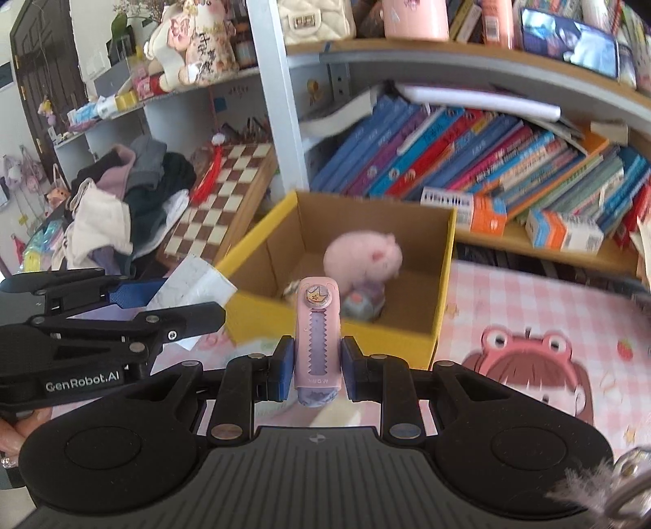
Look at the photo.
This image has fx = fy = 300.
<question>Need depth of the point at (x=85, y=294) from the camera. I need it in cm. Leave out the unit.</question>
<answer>15.1</answer>
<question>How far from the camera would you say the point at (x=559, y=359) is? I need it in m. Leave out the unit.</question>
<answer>0.281</answer>
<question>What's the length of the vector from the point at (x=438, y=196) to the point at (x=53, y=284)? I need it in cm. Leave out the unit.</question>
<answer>50.0</answer>
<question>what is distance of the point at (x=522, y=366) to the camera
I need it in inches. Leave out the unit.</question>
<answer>11.5</answer>
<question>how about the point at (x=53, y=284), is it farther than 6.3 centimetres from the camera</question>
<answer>yes</answer>
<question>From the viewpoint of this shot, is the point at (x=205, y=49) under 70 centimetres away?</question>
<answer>yes</answer>
